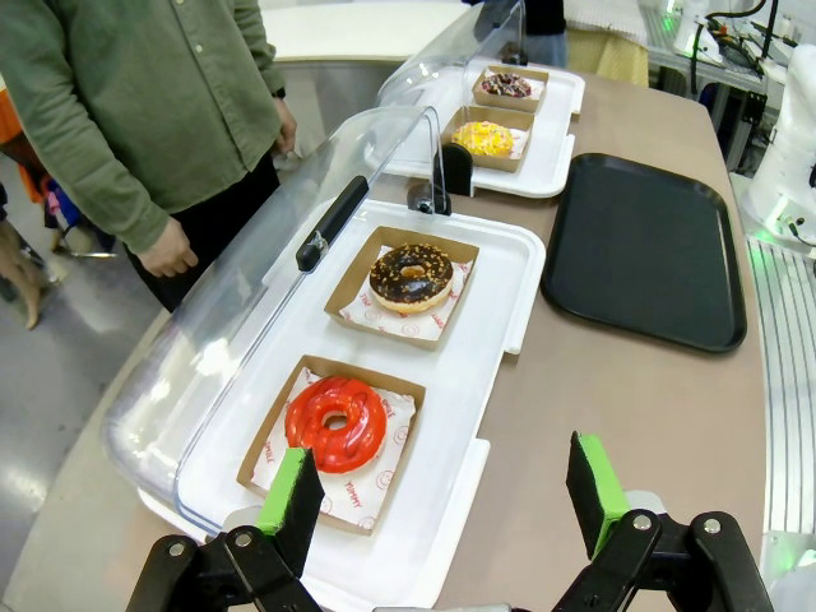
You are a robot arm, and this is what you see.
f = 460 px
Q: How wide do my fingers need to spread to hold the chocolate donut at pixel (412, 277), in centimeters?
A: 9.0cm
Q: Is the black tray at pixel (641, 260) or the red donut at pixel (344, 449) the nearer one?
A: the red donut
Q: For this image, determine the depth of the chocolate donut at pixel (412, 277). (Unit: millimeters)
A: 513mm
